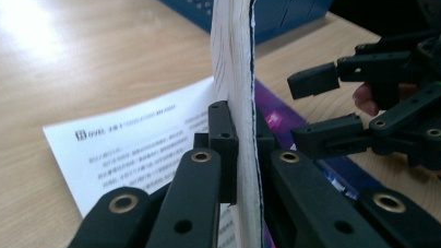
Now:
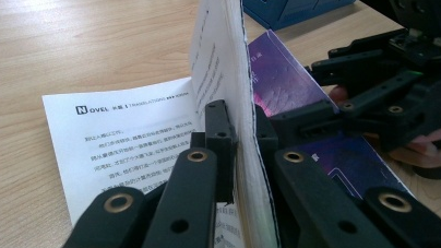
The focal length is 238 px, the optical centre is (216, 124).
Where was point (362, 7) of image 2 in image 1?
[334, 19]
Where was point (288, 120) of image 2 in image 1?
moved
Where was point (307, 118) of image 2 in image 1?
moved
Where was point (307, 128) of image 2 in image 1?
moved
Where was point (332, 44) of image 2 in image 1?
[301, 59]
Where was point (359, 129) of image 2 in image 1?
moved
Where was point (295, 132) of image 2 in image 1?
moved
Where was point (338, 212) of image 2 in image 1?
on the gripper
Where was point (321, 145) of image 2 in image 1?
hidden
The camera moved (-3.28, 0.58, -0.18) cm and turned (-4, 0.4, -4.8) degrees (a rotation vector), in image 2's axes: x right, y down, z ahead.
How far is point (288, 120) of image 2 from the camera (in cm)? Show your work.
In image 1: it moved, so can't triangulate
Estimated depth ≈ 14.0 cm
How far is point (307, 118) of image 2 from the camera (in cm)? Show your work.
In image 1: it moved, so can't triangulate
Estimated depth ≈ 13.8 cm
